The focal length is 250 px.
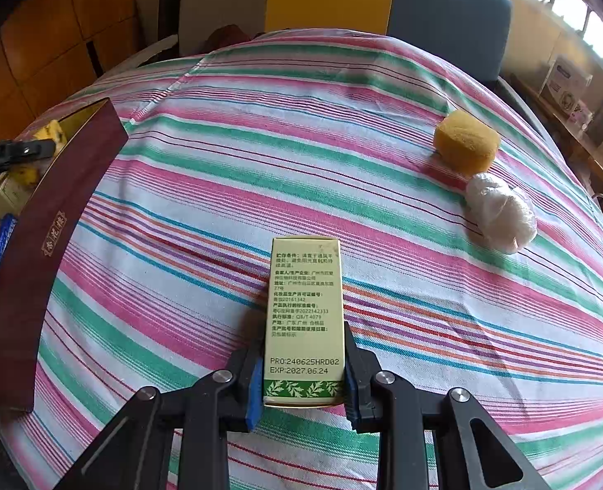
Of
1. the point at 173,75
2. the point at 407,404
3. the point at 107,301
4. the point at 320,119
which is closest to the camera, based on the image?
the point at 407,404

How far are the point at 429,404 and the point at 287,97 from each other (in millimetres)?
275

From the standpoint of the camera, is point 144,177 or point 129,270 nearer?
point 129,270

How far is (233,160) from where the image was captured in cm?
18.3

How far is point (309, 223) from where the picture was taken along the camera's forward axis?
15.6cm

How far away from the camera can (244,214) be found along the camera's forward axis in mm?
158

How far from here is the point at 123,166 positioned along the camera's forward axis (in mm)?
181

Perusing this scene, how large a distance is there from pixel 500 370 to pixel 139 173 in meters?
0.301

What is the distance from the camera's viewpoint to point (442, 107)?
229mm

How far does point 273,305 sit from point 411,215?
11.9 centimetres

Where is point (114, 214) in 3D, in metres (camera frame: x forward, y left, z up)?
(0.154, 0.141, 0.026)

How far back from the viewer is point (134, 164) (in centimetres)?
17.7

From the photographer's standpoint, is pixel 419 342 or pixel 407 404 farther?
pixel 419 342

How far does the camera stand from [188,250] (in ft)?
0.468

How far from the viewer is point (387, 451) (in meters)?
0.045

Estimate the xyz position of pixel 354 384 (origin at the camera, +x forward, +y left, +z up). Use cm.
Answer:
(7.5, -1.8, -4.7)

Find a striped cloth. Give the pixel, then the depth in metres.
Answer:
[262, 148], 0.192 metres

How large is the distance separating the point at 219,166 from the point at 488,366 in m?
0.231
